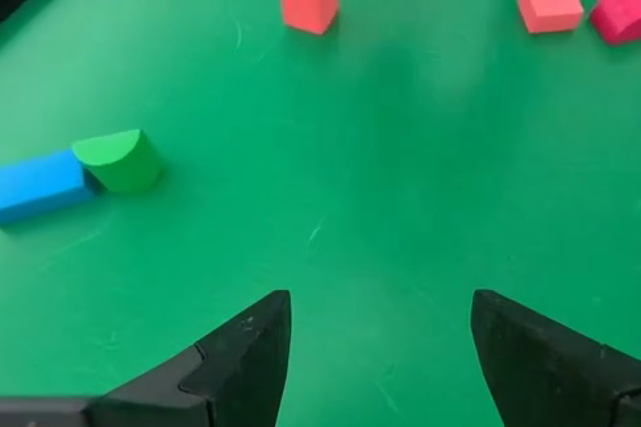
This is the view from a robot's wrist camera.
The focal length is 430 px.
**Going 7 cm along the direction the fingers point: short of the blue bar at (32, 187) still?**
Yep.

**how far left-right is the blue bar at (32, 187) relative to the hand
Answer in a sentence.**
Centering the tool tip on the blue bar at (32, 187) calls for a sideways translation of 19 cm to the left.

